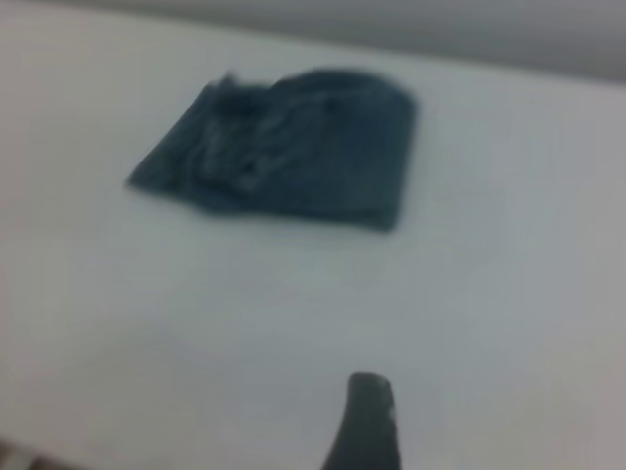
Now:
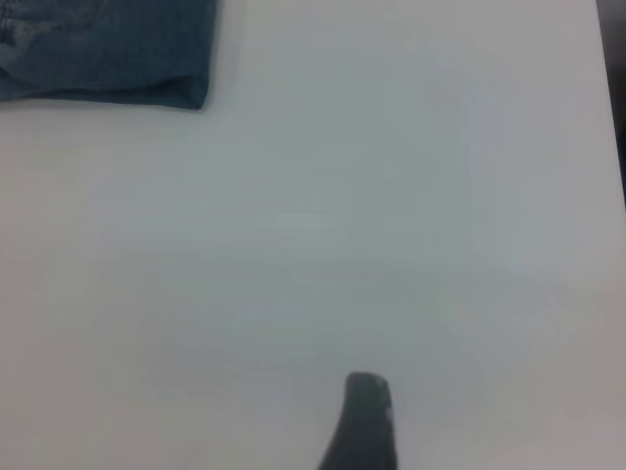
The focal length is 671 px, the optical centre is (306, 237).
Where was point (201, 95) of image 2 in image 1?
[390, 219]
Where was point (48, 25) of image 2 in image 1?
[279, 161]
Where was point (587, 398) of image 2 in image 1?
out of view
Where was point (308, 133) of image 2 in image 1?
[481, 261]
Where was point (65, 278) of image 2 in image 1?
[279, 365]
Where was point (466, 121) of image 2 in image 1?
out of view
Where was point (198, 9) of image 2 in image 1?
[396, 151]
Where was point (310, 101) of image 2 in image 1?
[485, 233]
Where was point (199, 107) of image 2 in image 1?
[388, 228]
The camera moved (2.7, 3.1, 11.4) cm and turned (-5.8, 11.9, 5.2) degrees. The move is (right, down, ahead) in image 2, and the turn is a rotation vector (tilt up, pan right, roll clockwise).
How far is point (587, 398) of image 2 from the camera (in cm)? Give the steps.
Same point in image 1: out of view, so can't triangulate
Depth ≈ 42.7 cm
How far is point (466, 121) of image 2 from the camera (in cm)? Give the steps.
Same point in image 1: out of view, so can't triangulate
Depth ≈ 54.4 cm
